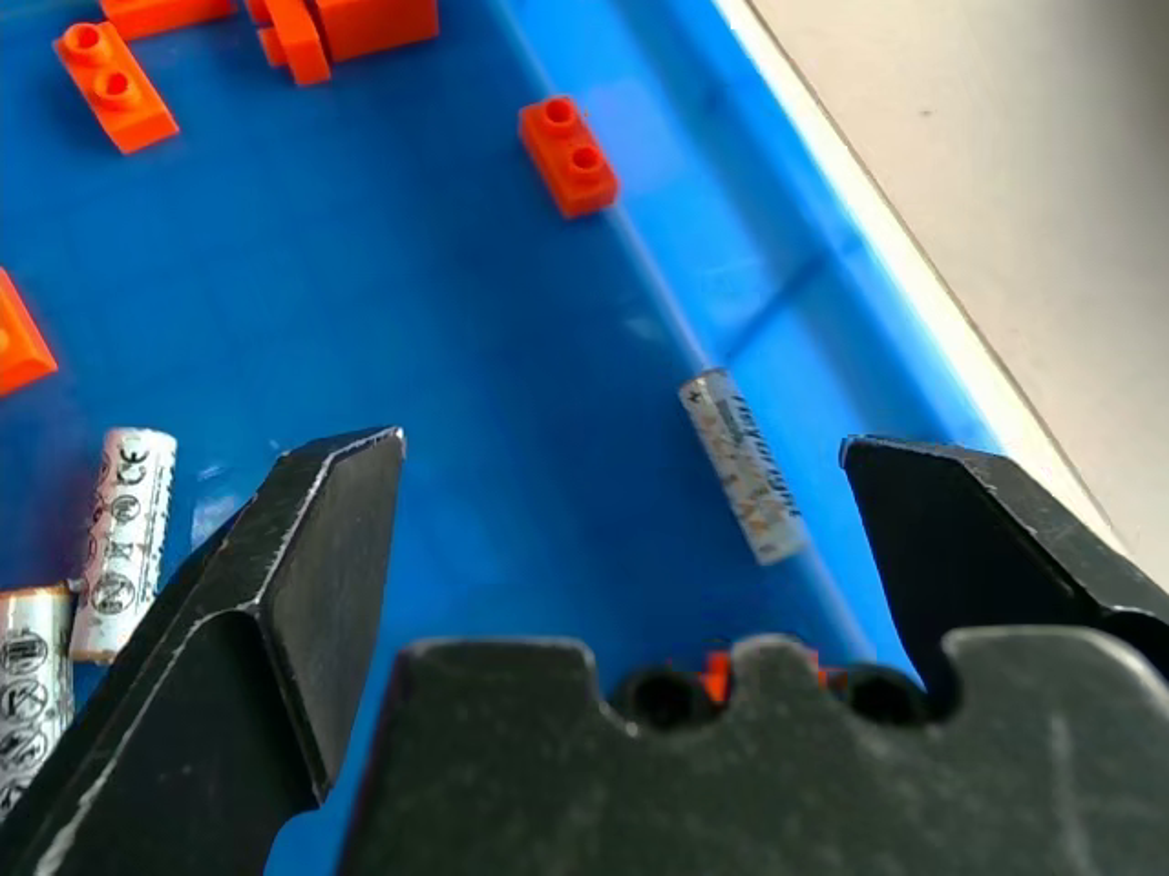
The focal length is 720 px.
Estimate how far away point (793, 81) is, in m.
0.213
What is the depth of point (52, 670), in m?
0.139
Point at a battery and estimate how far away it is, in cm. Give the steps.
Position in the image: (744, 466)
Opposite edges: (702, 376), (788, 557)
Span in pixels = sqrt((788 - 702)^2 + (557 - 376)^2) = 200 px
Real span: about 4.6 cm
Distance = focal length * real span / span in pixels = 720 * 4.6 / 200 = 16.6 cm
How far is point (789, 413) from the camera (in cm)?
17.9
